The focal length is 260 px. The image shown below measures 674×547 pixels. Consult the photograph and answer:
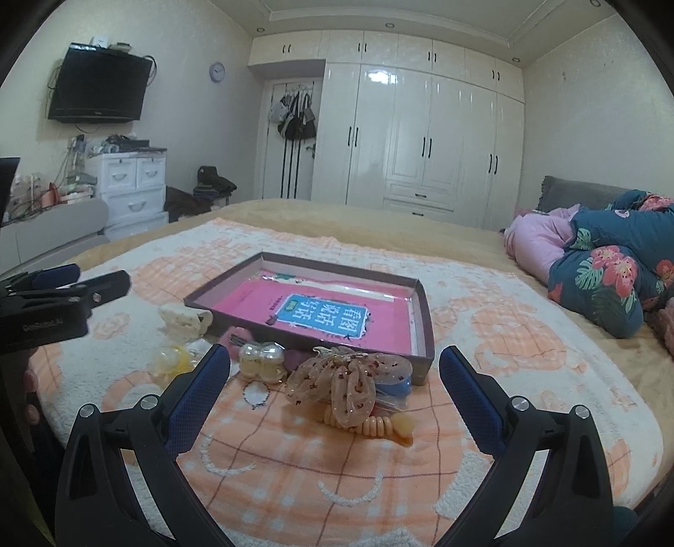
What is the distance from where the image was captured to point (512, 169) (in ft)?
7.284

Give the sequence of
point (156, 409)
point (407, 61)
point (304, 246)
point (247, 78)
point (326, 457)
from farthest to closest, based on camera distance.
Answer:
point (247, 78)
point (407, 61)
point (304, 246)
point (326, 457)
point (156, 409)

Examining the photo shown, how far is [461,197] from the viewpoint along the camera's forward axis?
2470mm

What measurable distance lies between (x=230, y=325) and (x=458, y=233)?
1.306 meters

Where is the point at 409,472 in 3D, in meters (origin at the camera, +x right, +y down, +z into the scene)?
(0.056, 0.145, 0.146)

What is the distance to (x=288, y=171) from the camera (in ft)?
10.518

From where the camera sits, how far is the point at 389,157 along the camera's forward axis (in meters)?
2.483

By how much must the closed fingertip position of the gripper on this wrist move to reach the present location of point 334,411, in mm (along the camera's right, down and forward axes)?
(-1, 52, 25)

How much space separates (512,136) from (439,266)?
8.981 feet

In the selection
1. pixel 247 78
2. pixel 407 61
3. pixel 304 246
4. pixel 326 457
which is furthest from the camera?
pixel 247 78

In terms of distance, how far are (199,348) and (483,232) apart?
1767mm

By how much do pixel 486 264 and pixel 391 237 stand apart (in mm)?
355

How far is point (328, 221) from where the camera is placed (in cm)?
106.3

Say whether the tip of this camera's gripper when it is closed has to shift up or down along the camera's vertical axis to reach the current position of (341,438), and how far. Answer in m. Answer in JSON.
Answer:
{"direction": "down", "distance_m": 0.091}

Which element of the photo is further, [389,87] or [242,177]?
[242,177]

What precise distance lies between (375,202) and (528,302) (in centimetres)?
236.3

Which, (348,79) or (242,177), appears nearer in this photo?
(348,79)

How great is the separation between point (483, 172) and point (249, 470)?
119.64 inches

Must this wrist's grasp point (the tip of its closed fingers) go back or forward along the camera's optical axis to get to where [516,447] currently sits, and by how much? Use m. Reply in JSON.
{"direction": "back", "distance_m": 0.086}

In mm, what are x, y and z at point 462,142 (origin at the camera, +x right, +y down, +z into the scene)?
(1374, -1442, 2257)

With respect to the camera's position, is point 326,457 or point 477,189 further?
point 477,189

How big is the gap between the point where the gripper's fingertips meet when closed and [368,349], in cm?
12.5

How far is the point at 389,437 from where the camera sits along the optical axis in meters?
0.177

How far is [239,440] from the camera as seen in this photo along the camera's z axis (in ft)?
0.525

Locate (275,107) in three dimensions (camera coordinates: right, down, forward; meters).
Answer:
(-0.794, -2.275, 2.873)

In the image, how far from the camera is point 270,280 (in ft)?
1.491

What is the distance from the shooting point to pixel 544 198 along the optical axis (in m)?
1.551
